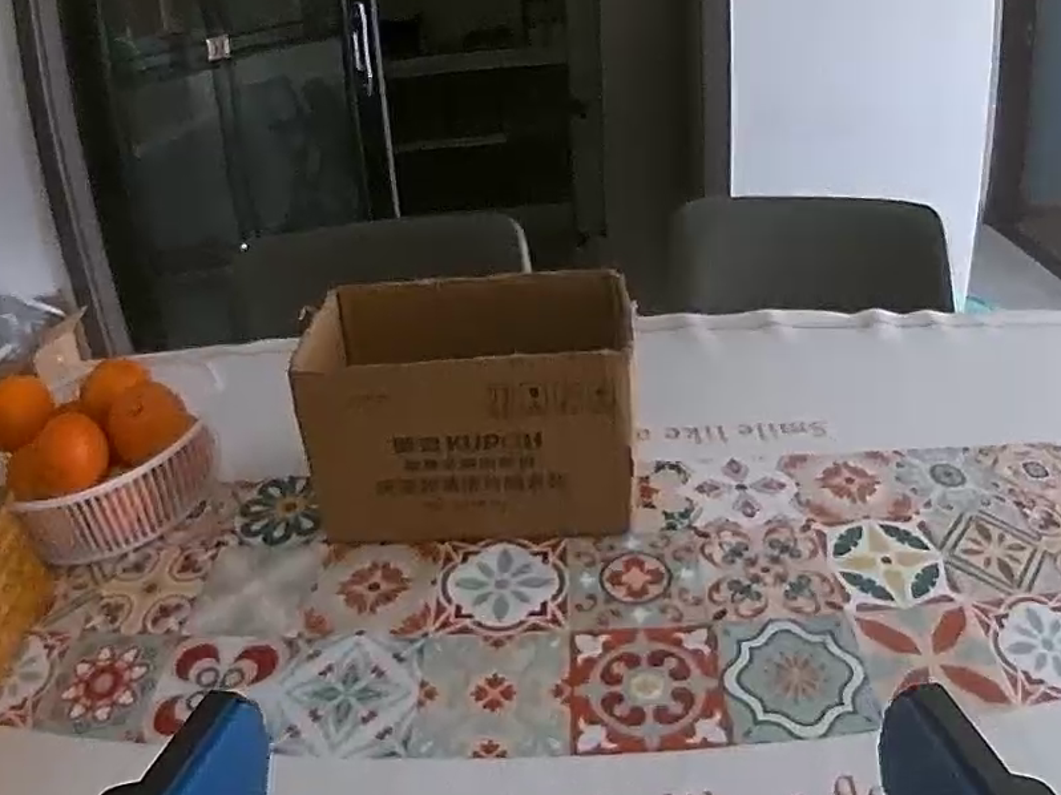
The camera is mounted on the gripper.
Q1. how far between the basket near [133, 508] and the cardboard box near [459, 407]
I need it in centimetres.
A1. 29.1 cm

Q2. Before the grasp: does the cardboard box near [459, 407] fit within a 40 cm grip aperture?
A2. yes

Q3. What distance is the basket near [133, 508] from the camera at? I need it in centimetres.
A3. 59.0 cm

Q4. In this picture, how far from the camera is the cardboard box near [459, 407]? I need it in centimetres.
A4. 53.5 cm

